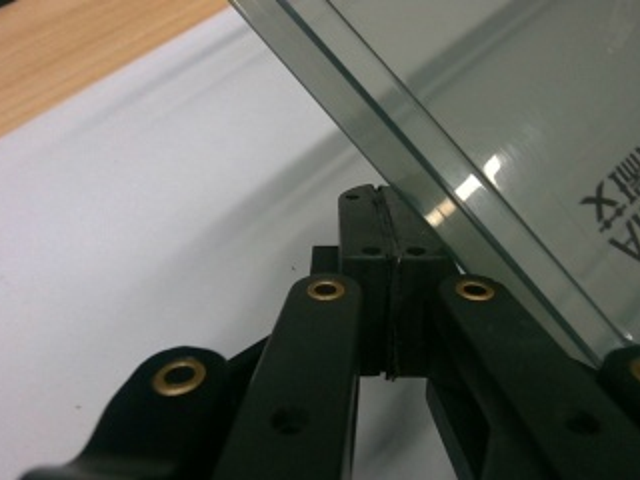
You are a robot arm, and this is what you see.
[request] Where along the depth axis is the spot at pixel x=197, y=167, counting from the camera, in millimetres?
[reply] 130 millimetres
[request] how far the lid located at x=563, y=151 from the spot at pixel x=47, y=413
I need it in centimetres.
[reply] 14.8 centimetres
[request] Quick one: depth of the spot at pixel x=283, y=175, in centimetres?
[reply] 12.6 centimetres
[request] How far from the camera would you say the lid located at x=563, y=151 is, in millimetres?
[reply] 121 millimetres
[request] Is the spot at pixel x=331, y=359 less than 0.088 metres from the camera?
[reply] Yes
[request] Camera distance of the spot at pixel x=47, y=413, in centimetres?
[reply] 10.1 centimetres
